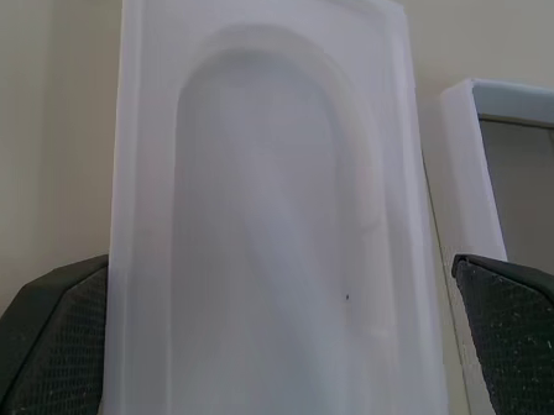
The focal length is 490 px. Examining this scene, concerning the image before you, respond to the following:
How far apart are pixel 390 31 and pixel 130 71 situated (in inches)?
3.58

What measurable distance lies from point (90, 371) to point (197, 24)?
0.277ft

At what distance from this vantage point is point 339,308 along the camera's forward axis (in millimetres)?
127

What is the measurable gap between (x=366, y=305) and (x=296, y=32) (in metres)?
0.079

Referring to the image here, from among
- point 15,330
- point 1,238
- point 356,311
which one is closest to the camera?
point 15,330

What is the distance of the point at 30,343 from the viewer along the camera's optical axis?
0.061m

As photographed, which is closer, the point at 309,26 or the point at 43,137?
the point at 43,137

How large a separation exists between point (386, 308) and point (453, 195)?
5.0 cm

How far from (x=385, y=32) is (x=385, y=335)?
3.69 inches

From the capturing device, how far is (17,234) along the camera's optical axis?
0.099 meters

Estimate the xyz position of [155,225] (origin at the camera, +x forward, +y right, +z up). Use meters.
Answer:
(0.098, -0.025, -0.004)

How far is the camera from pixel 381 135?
0.485 feet

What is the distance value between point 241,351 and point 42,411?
5.4cm

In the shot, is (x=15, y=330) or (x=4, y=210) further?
(x=4, y=210)

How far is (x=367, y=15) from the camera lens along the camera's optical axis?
6.16 inches

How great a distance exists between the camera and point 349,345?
0.126 m

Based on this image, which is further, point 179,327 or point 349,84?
point 349,84

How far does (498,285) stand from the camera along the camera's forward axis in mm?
88

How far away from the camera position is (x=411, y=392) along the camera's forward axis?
5.15 inches

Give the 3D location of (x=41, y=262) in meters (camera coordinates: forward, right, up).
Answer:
(0.099, -0.050, -0.012)

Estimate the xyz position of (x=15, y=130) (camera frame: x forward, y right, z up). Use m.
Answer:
(0.105, -0.058, 0.017)

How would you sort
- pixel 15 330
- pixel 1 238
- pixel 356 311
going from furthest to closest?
1. pixel 356 311
2. pixel 1 238
3. pixel 15 330

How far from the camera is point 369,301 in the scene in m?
0.133
